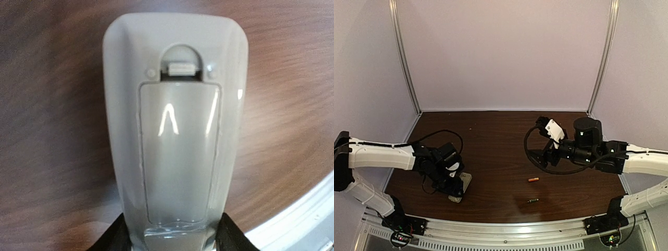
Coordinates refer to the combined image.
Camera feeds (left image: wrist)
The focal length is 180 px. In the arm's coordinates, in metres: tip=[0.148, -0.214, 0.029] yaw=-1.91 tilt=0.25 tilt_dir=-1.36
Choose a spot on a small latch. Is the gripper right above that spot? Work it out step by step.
Small latch: at (180, 67)
Spot straight below the gripper: (173, 221)
Offset right in the picture ≈ -0.002 m
Offset up in the picture ≈ 0.082 m
Picture right, in the arm's axes = (cos(yaw), sin(yaw)) = (cos(-1.91), sin(-1.91)) = (-0.333, -0.943)
Picture up, in the arm's axes = (-sin(yaw), cos(yaw)) = (0.943, -0.333)
Move = offset right · picture right + offset up · picture up = -0.002 · (-0.333, -0.943) + 0.082 · (0.943, -0.333) = (0.078, -0.025) m
Target = tip + move = (0.148, -0.214) + (0.078, -0.025) = (0.226, -0.239) m
Distance to move = √(0.078² + (-0.025)²) = 0.082 m
Lined up (within 0.02 m)? 0.082 ≥ 0.02, so no
